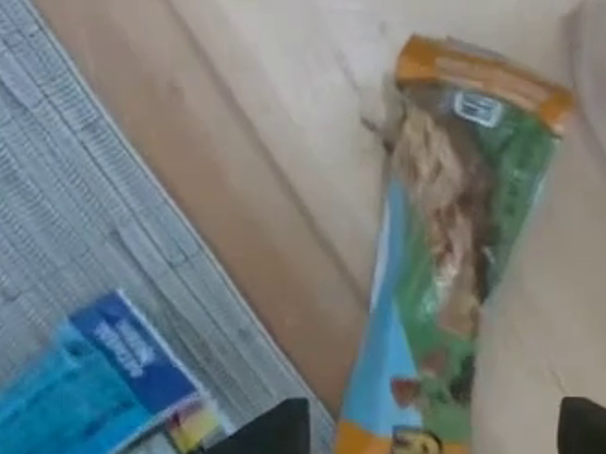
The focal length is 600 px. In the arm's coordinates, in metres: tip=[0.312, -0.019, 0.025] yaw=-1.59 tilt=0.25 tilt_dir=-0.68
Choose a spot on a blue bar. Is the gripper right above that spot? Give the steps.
Blue bar: pixel (63, 427)
Where the gripper would land: (405, 379)
Offset right in the image ~ -0.073 m
Offset up in the image ~ -0.006 m
Image right, in the arm's axes = (cos(yaw), sin(yaw)) = (cos(-1.59), sin(-1.59)) = (-0.019, -1.000)
Image up, in the arm's axes = (-sin(yaw), cos(yaw)) = (1.000, -0.019)
Move = offset right * image right + offset up * image up = -0.073 * (-0.019, -1.000) + (-0.006) * (1.000, -0.019) = (-0.005, 0.073) m
Goal = tip + move = (0.312, -0.019) + (-0.005, 0.073) = (0.307, 0.054) m
Length of the move = sqrt((-0.005)**2 + 0.073**2) = 0.073 m
Lined up (within 0.02 m)? 0.073 >= 0.02, so no
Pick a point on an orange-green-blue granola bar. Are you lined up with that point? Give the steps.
Orange-green-blue granola bar: pixel (433, 334)
Where the gripper would land: (405, 379)
Offset right in the image ~ 0.006 m
Offset up in the image ~ 0.010 m
Image right, in the arm's axes = (cos(yaw), sin(yaw)) = (cos(-1.59), sin(-1.59)) = (-0.019, -1.000)
Image up, in the arm's axes = (-sin(yaw), cos(yaw)) = (1.000, -0.019)
Move = offset right * image right + offset up * image up = 0.006 * (-0.019, -1.000) + 0.010 * (1.000, -0.019) = (0.010, -0.006) m
Goal = tip + move = (0.312, -0.019) + (0.010, -0.006) = (0.322, -0.025) m
Length of the move = sqrt(0.010**2 + (-0.006)**2) = 0.012 m
Lined up (within 0.02 m)? 0.012 < 0.02, so yes
